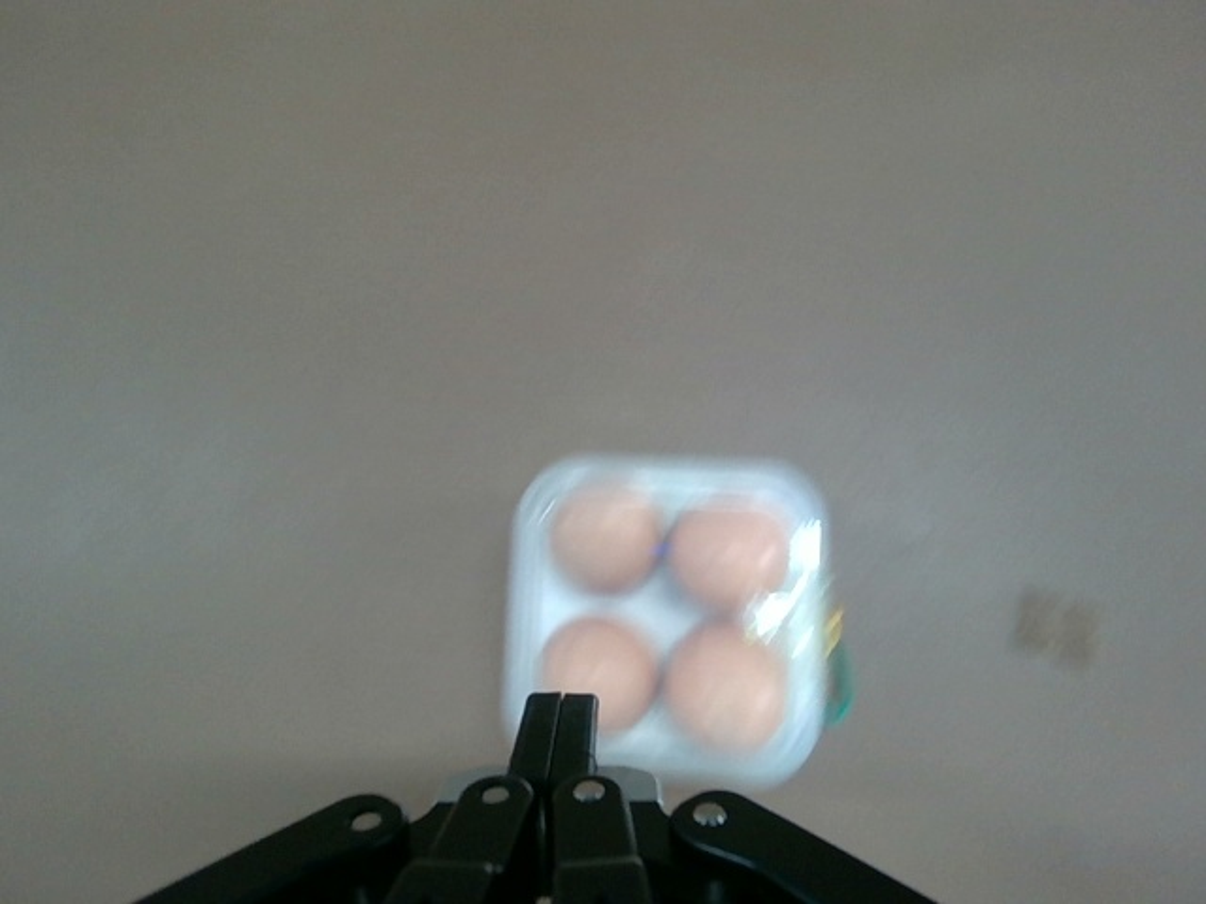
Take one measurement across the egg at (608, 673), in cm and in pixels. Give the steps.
True size ≈ 3.8 cm
Endpoints: (555, 632), (649, 704)
Size in the image = √((649 − 555)² + (704 − 632)²) = 118 px
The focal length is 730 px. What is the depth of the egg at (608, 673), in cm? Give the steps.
Depth = focal length × true size / size in the image = 730 × 3.8 / 118 = 23.5 cm
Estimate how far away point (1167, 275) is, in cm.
28.6
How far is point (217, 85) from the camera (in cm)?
35.5
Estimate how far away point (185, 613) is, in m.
0.30
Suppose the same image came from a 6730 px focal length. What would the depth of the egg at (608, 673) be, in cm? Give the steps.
Depth = focal length × true size / size in the image = 6730 × 3.8 / 118 = 216.7 cm
